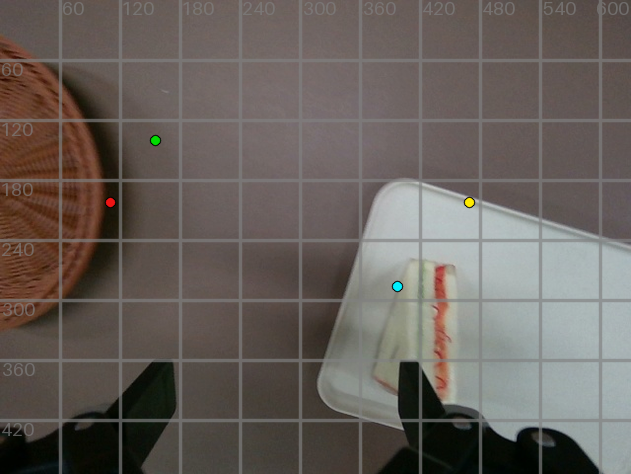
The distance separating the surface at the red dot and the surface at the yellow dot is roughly 0.382 m.
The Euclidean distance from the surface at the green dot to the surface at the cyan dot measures 0.300 m.
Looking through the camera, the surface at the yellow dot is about 0.395 m away.
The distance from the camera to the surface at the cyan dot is 0.412 m.
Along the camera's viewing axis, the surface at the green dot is 0.401 m out.
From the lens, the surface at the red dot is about 0.411 m away.
